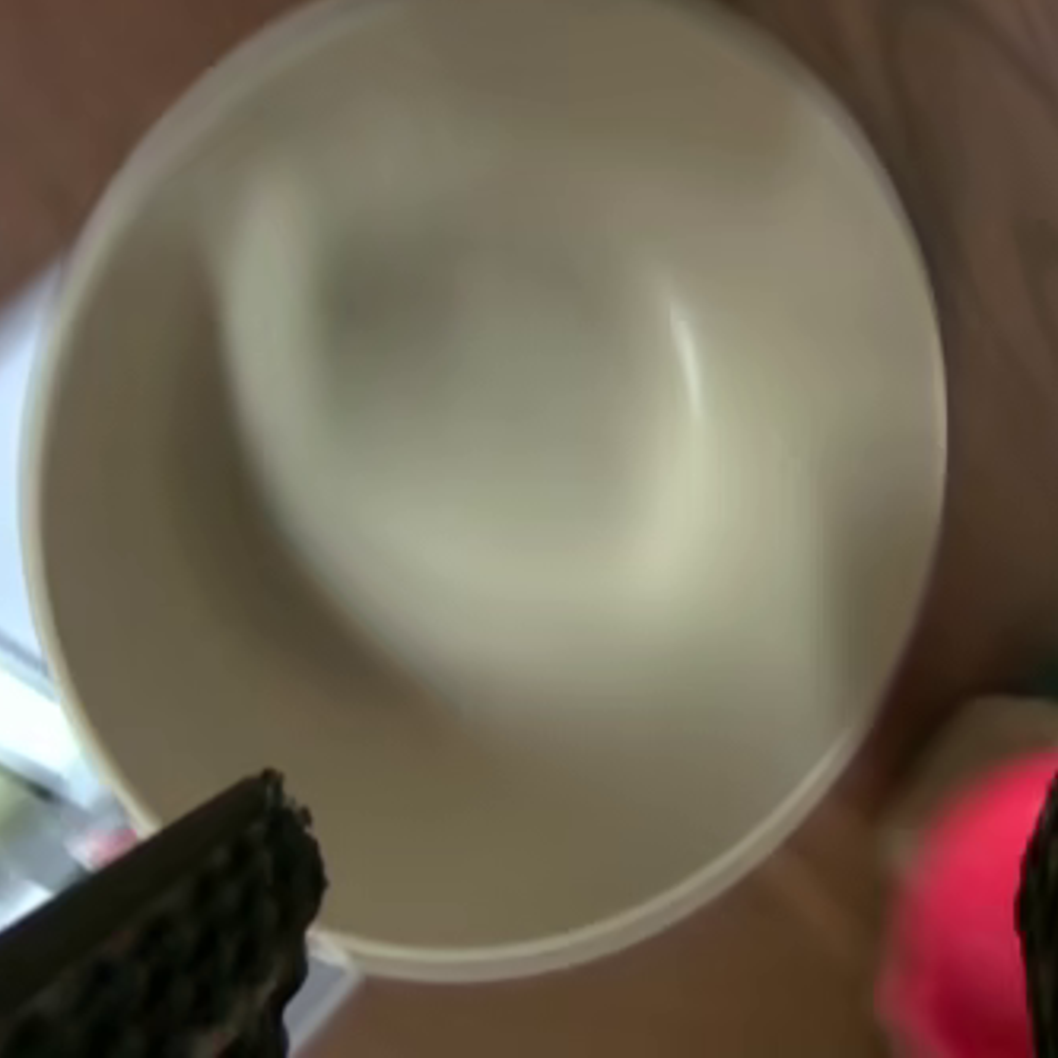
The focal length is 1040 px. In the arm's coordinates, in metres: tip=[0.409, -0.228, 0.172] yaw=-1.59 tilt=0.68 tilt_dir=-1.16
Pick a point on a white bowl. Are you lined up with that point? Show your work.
White bowl: pixel (490, 465)
Spot straight below the gripper: (264, 545)
Error right in the image ≈ 0.050 m
Error up in the image ≈ 0.011 m
Image right, in the arm's axes = (cos(yaw), sin(yaw)) = (cos(-1.59), sin(-1.59)) = (-0.019, -1.000)
Image up, in the arm's axes = (-sin(yaw), cos(yaw)) = (1.000, -0.019)
Move = error right × image right + error up × image up = 0.050 × (-0.019, -1.000) + 0.011 × (1.000, -0.019) = (0.010, -0.050) m
Goal = tip + move = (0.409, -0.228) + (0.010, -0.050) = (0.419, -0.278) m
Distance to move = √(0.010² + (-0.050)²) = 0.051 m
Lined up (within 0.02 m)? 0.051 ≥ 0.02, so no
